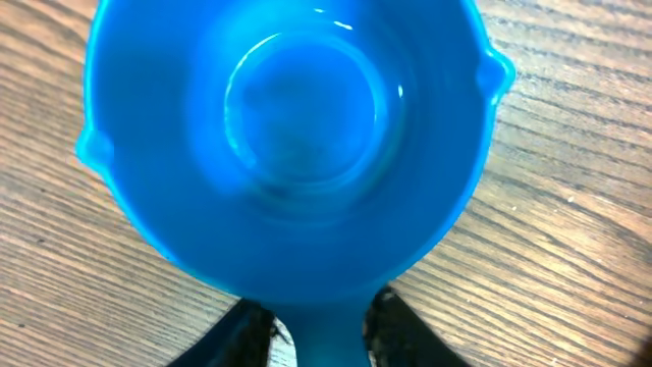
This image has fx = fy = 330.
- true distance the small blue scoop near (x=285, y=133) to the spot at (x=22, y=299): 13 centimeters
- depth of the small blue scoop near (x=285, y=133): 11 centimeters
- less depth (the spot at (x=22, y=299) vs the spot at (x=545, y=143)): The spot at (x=545, y=143)
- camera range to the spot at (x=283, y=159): 11 centimeters
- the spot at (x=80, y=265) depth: 13 centimeters
